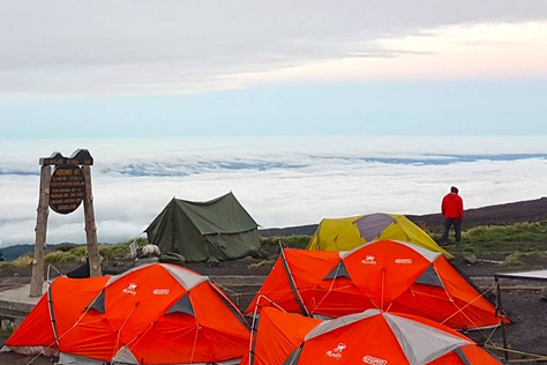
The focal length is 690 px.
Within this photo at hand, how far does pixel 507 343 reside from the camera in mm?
11488

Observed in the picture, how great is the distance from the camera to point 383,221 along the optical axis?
1856 cm

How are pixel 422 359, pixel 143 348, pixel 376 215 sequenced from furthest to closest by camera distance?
pixel 376 215, pixel 143 348, pixel 422 359

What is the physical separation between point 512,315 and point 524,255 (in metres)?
7.52

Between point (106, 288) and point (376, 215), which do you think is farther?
point (376, 215)

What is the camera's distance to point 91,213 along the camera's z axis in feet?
50.9

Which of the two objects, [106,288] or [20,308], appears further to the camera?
[20,308]

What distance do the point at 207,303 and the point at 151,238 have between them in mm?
12805

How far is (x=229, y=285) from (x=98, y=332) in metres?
6.83

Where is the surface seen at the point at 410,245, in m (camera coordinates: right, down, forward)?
(2.61, 1.20, 13.30)

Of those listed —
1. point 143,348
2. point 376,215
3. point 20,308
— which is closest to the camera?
point 143,348

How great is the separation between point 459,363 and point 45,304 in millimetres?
7534

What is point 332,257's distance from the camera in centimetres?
1361

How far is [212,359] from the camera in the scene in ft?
36.3

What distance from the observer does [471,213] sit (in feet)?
158

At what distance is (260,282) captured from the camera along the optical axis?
1858cm

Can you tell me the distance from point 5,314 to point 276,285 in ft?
17.9

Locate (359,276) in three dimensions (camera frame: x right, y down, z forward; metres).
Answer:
(1.61, 1.75, 13.07)

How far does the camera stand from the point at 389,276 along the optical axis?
1289 centimetres

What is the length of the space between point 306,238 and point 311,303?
1452cm

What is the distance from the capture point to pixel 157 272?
1166 centimetres

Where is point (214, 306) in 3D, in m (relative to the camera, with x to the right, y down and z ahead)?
(-0.97, 2.03, 11.52)

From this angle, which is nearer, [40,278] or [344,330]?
[344,330]
